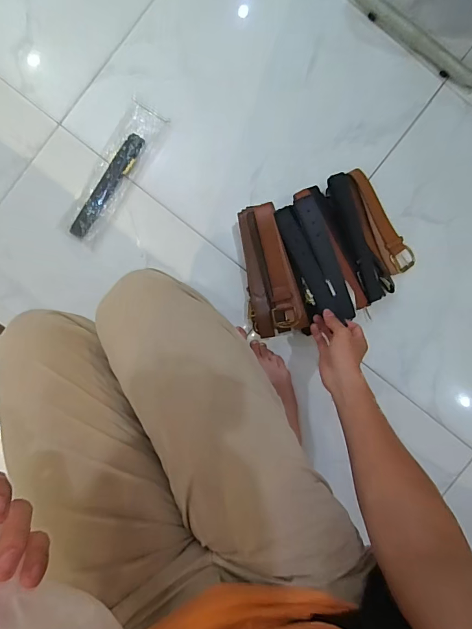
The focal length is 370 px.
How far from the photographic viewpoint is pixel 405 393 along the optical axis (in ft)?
2.751

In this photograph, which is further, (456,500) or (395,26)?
(456,500)

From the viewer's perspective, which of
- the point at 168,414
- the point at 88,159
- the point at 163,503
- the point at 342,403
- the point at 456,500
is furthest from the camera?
the point at 456,500

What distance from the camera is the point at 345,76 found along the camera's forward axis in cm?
80.0

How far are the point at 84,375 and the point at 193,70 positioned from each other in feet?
2.304

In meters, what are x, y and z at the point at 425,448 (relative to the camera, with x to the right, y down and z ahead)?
(0.437, 0.308, 0.842)

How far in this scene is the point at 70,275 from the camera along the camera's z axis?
80.0cm

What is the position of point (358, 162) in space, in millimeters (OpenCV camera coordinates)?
(271, -336, 808)

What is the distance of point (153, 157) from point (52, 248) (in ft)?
0.969

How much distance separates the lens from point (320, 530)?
1.251 feet

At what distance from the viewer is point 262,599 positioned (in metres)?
0.354

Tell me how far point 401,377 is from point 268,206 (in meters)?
0.493

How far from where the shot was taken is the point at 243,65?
2.595 feet

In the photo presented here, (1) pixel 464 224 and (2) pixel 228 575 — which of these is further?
(1) pixel 464 224

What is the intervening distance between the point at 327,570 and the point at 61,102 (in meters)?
0.941

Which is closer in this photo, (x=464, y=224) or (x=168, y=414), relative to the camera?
(x=168, y=414)

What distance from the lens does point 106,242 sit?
31.47 inches

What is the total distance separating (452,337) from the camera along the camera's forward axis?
2.865ft

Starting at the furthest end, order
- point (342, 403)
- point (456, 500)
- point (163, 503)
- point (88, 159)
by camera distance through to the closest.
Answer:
1. point (456, 500)
2. point (88, 159)
3. point (342, 403)
4. point (163, 503)

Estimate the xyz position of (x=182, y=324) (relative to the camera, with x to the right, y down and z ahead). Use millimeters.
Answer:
(-58, 11, 400)

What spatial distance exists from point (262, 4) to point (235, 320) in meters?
0.675

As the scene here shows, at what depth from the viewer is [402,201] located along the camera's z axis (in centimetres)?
82.5

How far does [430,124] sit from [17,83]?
89.8 cm
